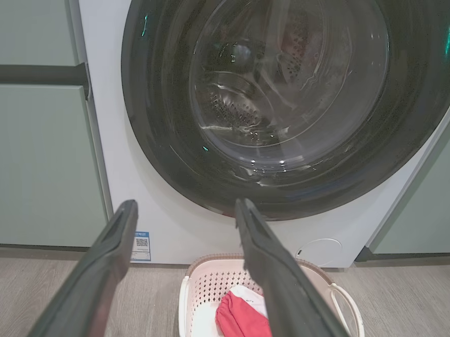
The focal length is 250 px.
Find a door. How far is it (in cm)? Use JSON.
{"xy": [296, 102], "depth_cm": 43.4}
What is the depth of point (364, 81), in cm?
39.6
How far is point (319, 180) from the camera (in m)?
0.457
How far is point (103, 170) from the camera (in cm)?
49.3
